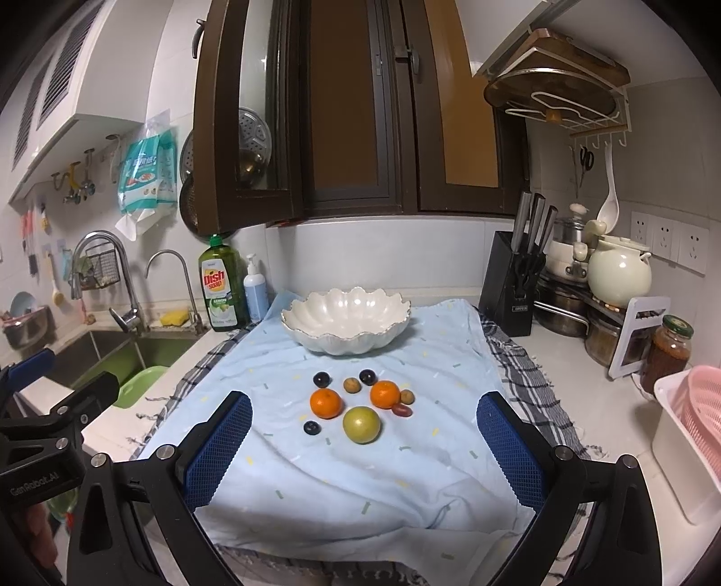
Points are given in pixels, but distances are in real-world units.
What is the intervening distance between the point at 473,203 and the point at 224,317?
75.2 cm

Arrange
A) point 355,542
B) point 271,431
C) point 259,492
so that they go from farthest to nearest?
point 271,431 > point 259,492 > point 355,542

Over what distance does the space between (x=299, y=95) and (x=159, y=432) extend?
3.061 ft

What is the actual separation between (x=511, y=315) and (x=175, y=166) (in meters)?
1.001

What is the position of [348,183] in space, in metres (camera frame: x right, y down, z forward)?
(-0.049, -0.387, 0.785)

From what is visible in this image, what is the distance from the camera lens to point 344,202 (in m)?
0.802

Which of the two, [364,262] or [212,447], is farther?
[364,262]

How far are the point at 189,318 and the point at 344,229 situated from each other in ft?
1.873

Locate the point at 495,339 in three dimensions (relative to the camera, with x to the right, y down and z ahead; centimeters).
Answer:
(28.9, 6.5, 56.7)

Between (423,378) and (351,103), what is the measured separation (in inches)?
31.42

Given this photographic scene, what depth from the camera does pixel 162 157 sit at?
562 mm

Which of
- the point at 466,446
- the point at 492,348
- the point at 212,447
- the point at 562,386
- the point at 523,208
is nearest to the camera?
the point at 212,447

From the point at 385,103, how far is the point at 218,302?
75.1cm

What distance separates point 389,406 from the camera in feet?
1.266

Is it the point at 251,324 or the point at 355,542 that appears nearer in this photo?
the point at 355,542

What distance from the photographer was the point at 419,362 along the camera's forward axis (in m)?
0.502

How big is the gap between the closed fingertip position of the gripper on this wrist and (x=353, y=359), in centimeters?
40.2

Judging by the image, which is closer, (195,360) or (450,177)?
(195,360)

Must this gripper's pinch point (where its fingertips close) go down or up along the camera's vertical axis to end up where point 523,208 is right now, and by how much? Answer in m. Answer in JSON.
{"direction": "up", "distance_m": 0.228}

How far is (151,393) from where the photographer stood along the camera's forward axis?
1.353 ft

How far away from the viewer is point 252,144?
0.587 m

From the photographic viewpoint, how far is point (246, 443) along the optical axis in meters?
0.318

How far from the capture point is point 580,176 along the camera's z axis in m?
0.492

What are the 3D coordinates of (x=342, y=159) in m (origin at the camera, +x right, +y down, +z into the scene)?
(-0.067, -0.458, 0.757)

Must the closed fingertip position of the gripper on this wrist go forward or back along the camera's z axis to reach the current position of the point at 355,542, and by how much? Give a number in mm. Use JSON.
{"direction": "forward", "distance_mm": 69}

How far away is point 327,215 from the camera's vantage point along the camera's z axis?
758 mm

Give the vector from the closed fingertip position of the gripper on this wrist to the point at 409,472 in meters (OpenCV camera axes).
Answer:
(0.050, 0.147, 0.144)
